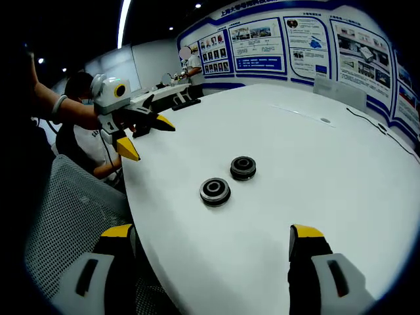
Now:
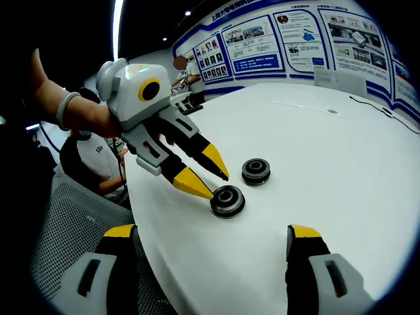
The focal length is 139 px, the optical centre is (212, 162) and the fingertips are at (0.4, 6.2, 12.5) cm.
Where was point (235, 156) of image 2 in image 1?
[225, 152]
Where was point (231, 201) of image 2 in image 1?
[218, 192]
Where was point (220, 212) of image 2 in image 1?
[207, 200]
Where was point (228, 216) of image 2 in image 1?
[214, 204]
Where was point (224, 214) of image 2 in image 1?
[211, 203]
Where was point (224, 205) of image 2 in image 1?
[212, 195]
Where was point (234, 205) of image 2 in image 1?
[220, 195]
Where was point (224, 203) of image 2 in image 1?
[212, 192]
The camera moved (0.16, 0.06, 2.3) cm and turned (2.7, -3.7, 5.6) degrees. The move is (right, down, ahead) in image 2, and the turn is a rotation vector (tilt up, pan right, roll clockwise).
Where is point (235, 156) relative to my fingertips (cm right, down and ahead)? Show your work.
Same point in image 1: (225, 152)
Lens distortion: small
With the camera's turn undone = (225, 152) rotated by (-2.7, 3.7, -5.6) degrees = (233, 157)
Disparity in x = 233 - 235 = -2 px, too small to triangulate
Depth by eye ≈ 26.0 cm
Right of the camera = (x - centre x) * depth / focal length = (235 - 212) * 26.0 / 139 = 4.3 cm
Down from the camera = (y - centre y) * depth / focal length = (156 - 162) * 26.0 / 139 = -1.1 cm
Offset = (right, down, depth) - fingertips = (4.3, -1.1, 26.0) - (0.4, 6.2, 12.5) = (3.9, -7.3, 13.5) cm
Between the fingers? no
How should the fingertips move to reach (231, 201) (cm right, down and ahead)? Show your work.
Same point in image 1: (218, 192)
Lens distortion: small
With the camera's turn undone = (218, 192) rotated by (-2.7, 3.7, -5.6) degrees = (230, 198)
Disparity in y = 198 - 201 = -3 px, too small to triangulate
Depth by eye ≈ 15.7 cm
Right of the camera ≈ 2.2 cm
Down from the camera ≈ 4.6 cm
Offset = (right, down, depth) - fingertips = (2.2, 4.6, 15.7) - (0.4, 6.2, 12.5) = (1.8, -1.6, 3.2) cm
Between the fingers? no
